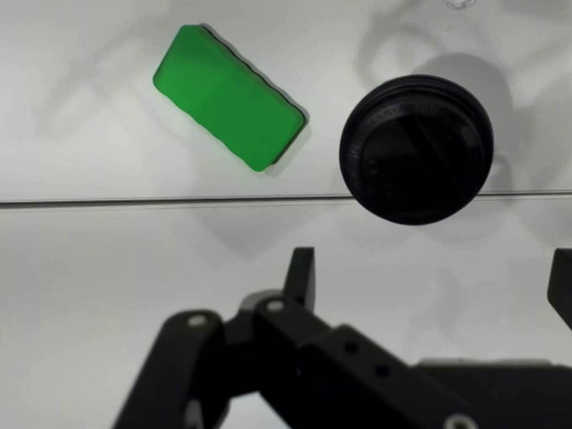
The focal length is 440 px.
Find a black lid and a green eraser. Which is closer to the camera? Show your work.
Black lid: at (418, 134), depth ≈ 20.2 cm
Green eraser: at (206, 79), depth ≈ 31.3 cm
Depths: 20.2 < 31.3
Closer: black lid
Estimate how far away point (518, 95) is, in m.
0.30
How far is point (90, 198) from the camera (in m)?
0.40
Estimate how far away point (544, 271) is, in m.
0.35
